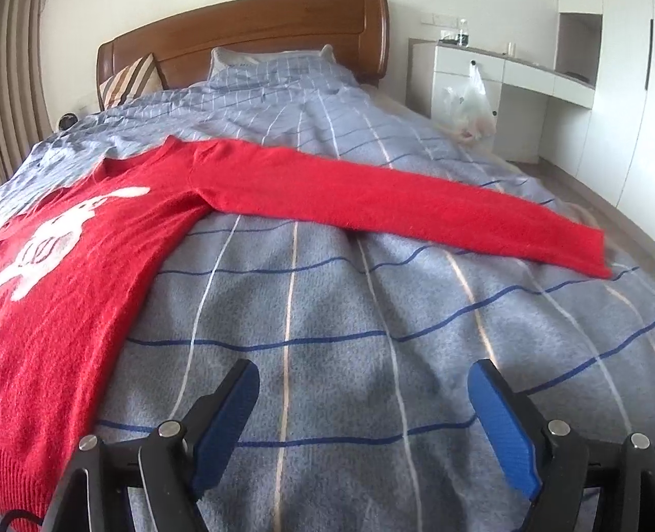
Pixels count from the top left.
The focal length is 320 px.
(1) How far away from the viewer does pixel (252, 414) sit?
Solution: The depth is 11 cm.
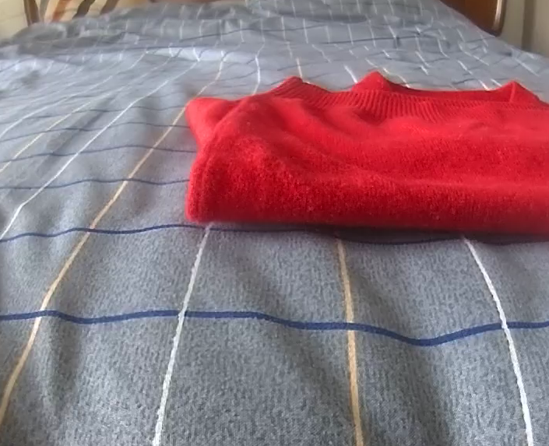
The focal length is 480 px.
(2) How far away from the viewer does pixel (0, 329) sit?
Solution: The depth is 13 cm.
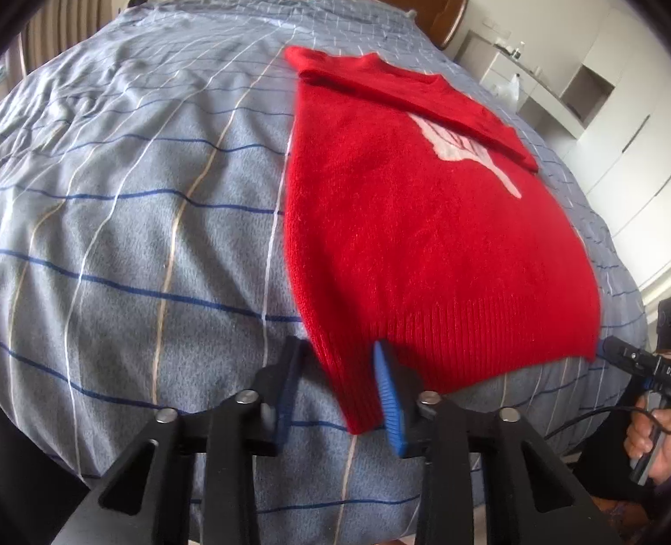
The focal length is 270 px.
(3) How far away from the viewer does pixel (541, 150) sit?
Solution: The depth is 41 cm.
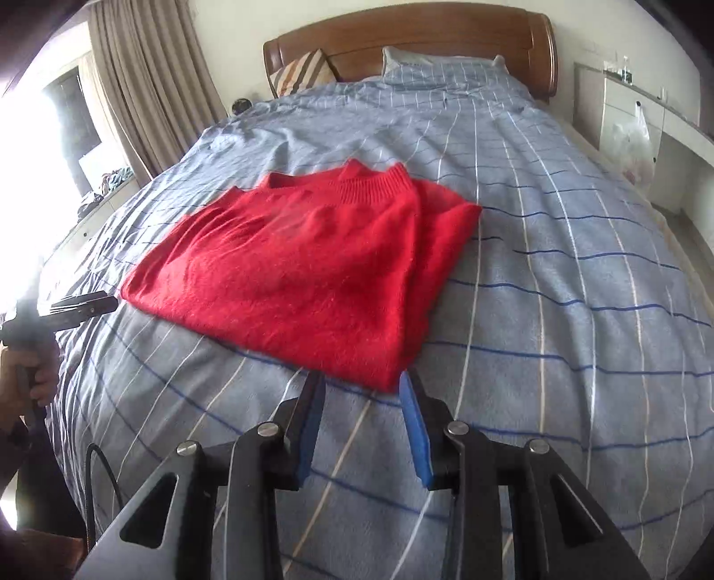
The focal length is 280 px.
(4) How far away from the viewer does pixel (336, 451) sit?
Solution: The depth is 13 cm.
